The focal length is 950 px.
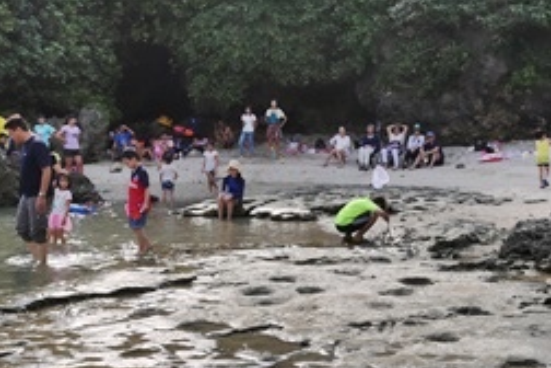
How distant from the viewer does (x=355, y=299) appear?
888 cm

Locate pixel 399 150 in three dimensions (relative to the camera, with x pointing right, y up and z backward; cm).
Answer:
(319, 87, -2422)

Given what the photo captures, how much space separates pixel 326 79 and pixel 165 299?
2002 cm

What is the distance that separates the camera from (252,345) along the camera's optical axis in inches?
293

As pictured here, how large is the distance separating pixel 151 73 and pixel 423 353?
27.7 metres

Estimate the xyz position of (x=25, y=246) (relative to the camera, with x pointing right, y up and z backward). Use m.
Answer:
(-3.60, -0.91, -14.11)

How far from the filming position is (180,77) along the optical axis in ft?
110

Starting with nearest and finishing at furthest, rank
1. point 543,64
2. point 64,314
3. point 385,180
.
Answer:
point 64,314
point 385,180
point 543,64

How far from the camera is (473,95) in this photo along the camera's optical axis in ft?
86.4

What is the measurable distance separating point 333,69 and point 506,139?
5.64m

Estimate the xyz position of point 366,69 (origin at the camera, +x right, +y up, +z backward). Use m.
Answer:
(2.74, 3.45, -28.38)

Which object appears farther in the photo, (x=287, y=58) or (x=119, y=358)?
(x=287, y=58)

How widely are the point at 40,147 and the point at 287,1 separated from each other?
63.2 feet

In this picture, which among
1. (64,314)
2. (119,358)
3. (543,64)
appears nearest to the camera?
(119,358)

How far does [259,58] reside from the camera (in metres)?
28.3

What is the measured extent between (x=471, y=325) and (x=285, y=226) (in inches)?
323

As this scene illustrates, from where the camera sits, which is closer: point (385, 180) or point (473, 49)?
point (385, 180)

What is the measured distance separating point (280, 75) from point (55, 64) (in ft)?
20.9

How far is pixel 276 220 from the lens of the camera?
16550 mm

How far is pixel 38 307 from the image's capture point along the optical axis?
9.21m

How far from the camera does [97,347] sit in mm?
7554

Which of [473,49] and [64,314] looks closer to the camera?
[64,314]

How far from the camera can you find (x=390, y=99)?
89.6 feet
